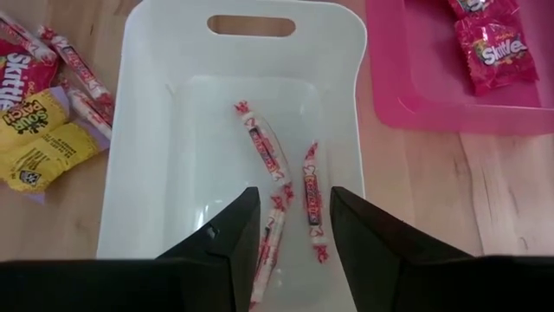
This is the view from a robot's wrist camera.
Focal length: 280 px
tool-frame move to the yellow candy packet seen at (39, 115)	left: 17.4 cm, up: 1.4 cm and forward: 9.3 cm
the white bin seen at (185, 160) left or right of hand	left
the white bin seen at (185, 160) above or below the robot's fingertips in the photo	above
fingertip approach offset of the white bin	10.3 cm
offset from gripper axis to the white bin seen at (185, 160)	left: 7.9 cm and down: 2.3 cm
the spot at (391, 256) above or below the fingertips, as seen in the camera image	below
